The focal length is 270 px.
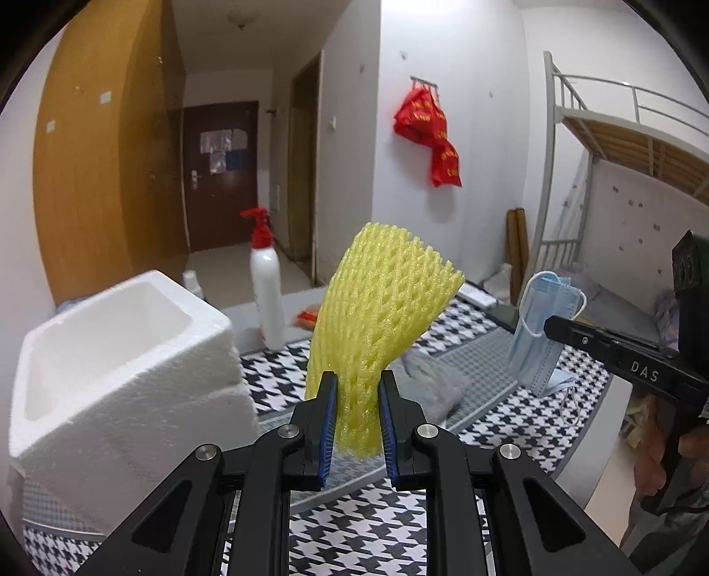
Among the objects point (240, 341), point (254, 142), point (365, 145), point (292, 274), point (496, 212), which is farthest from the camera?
point (254, 142)

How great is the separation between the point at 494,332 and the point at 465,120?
64.64 inches

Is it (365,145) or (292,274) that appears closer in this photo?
(365,145)

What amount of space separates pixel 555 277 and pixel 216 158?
3.860 metres

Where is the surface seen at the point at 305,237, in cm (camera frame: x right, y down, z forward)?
(-55.0, -76.9, 284.2)

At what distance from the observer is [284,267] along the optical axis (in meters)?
2.757

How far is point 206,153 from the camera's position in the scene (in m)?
2.741

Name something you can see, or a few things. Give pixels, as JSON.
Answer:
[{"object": "yellow foam fruit net", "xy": [382, 311]}, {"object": "white styrofoam box", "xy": [110, 354]}]

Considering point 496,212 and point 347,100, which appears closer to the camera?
point 347,100

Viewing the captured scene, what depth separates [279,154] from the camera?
2704 millimetres

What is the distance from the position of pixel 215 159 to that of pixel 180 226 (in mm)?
1049

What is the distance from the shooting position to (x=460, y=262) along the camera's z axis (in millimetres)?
1902

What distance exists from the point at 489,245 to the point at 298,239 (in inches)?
75.75

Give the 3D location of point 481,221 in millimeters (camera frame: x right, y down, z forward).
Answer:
(949, -661, 1839)

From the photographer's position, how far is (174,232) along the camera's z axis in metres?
2.250

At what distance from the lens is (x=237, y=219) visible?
337.6 cm

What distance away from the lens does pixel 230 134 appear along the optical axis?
9.098ft

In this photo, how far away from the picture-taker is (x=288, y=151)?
236.9 centimetres
